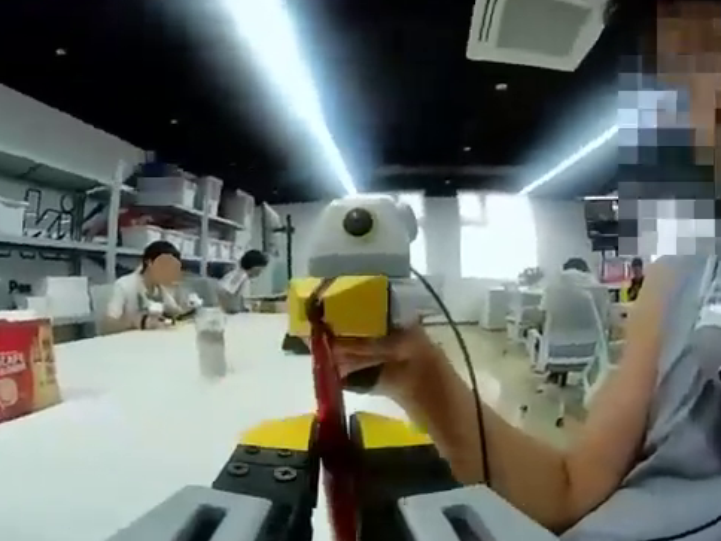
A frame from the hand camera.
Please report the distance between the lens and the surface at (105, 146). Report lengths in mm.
2298 mm
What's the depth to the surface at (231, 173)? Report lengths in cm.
426.4 cm
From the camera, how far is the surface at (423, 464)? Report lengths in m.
0.072 m
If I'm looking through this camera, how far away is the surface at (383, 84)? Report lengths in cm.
252.3 cm
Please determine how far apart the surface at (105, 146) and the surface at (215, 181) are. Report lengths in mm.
1598 mm
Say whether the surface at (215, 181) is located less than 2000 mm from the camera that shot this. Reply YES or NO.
NO
